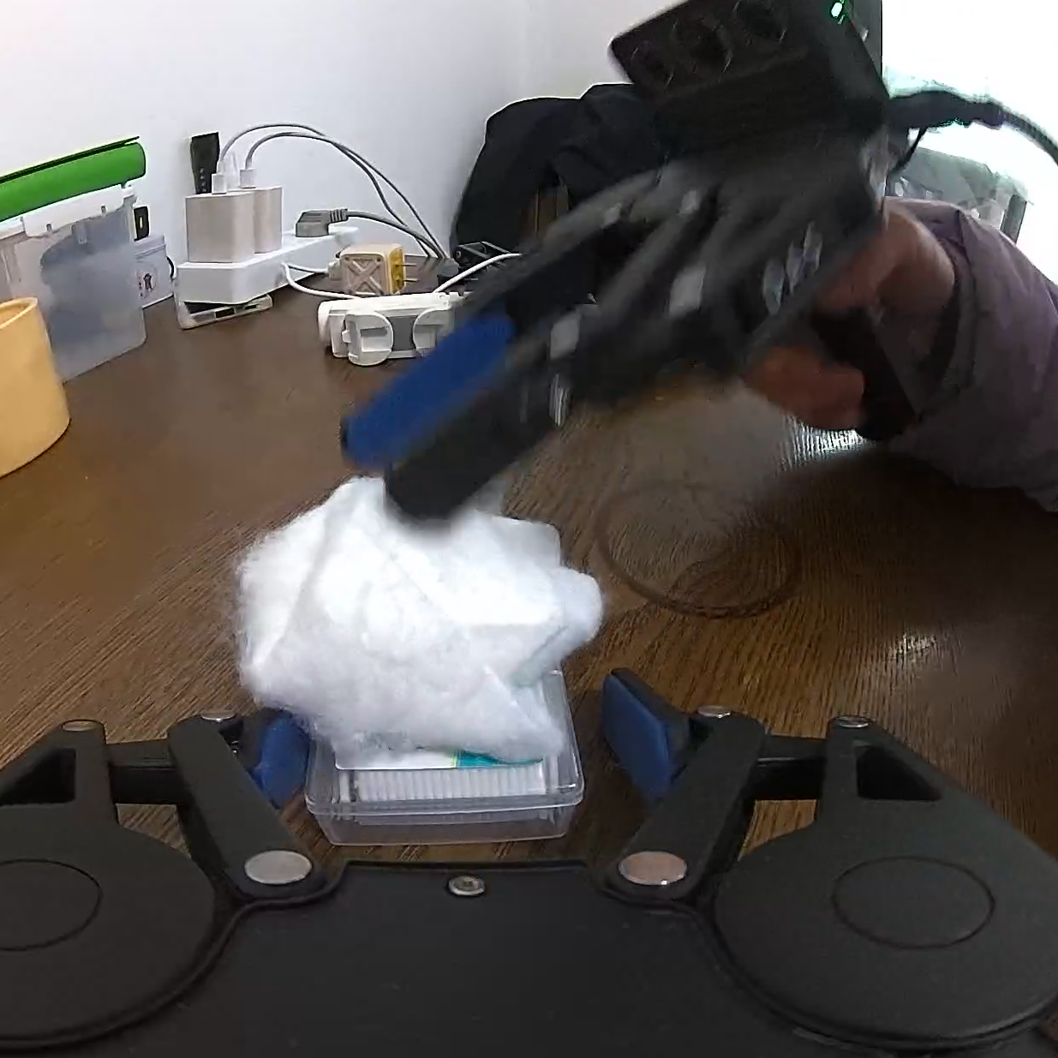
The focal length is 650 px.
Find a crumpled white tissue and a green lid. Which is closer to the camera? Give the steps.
Crumpled white tissue: pixel (416, 623), depth ≈ 12.1 cm
Green lid: pixel (43, 190), depth ≈ 30.9 cm
Compare the depths: 12.1 < 30.9
Answer: crumpled white tissue
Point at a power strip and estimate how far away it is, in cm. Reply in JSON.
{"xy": [230, 280], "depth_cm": 44.1}
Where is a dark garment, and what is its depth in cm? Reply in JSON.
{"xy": [553, 160], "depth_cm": 93.3}
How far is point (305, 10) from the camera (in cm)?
59.2
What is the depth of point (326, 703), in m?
0.115
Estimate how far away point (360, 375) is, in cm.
35.4
